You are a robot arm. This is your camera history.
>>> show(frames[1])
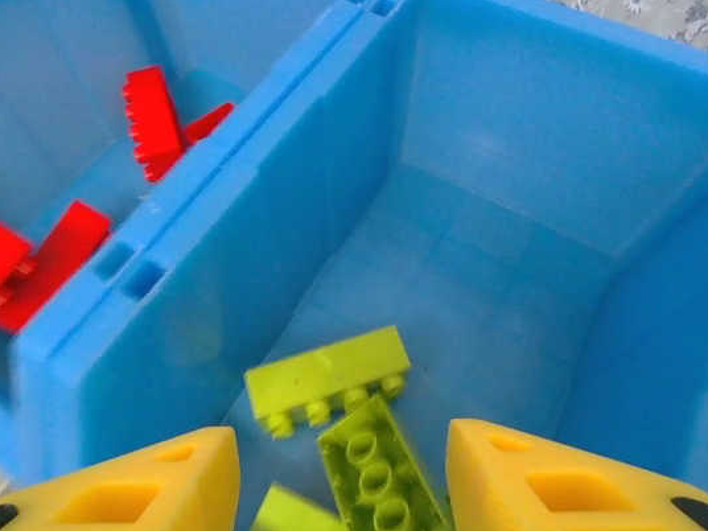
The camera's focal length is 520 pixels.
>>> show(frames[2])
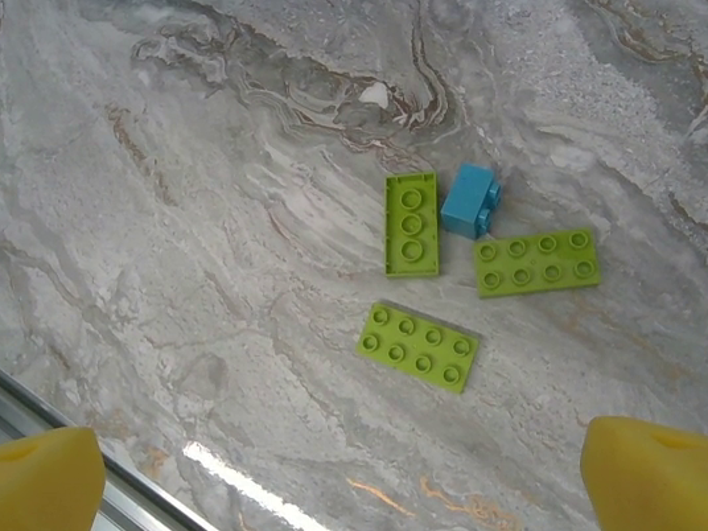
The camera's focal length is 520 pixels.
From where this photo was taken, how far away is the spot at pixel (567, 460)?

about 267 millimetres

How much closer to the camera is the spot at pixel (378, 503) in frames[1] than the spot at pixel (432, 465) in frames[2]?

101 millimetres

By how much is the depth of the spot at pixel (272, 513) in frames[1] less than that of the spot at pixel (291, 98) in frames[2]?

188 millimetres

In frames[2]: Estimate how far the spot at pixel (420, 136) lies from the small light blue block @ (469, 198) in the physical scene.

about 73 millimetres

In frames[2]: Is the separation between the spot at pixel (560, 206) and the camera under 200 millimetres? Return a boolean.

false

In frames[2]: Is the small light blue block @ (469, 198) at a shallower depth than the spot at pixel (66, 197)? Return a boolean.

true

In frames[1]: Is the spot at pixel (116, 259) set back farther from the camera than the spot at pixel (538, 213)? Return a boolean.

false

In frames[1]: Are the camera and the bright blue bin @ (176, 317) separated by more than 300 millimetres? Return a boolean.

false

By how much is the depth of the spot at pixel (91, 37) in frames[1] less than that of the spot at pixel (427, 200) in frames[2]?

60 millimetres

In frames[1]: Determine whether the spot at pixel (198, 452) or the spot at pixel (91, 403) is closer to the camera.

the spot at pixel (198, 452)

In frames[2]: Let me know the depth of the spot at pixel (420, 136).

about 335 millimetres

